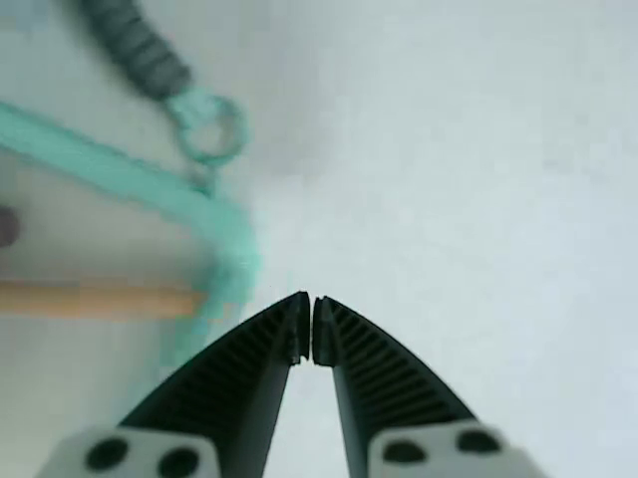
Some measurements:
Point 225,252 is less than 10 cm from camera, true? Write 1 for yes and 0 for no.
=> 0
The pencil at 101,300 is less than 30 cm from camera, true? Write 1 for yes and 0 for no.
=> 1
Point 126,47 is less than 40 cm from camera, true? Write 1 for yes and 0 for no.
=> 1
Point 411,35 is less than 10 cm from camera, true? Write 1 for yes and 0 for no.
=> 0
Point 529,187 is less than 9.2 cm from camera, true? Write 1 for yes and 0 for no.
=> 0
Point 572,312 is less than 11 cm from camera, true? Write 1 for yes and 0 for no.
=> 0
